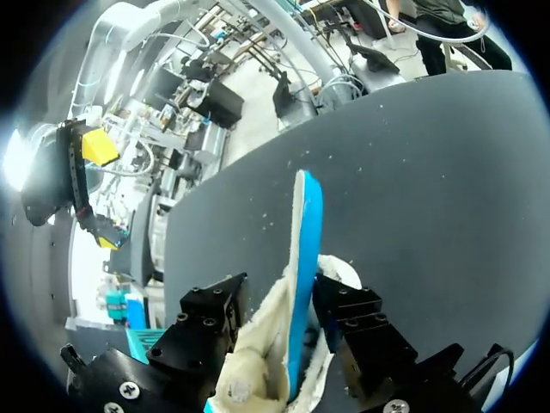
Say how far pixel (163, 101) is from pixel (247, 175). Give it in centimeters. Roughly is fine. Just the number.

216

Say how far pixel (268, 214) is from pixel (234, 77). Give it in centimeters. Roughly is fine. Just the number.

370

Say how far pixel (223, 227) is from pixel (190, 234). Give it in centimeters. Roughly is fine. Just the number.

15

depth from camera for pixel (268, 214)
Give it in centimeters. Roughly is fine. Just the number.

26

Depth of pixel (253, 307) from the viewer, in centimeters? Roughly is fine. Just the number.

23

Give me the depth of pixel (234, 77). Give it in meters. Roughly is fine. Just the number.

2.75

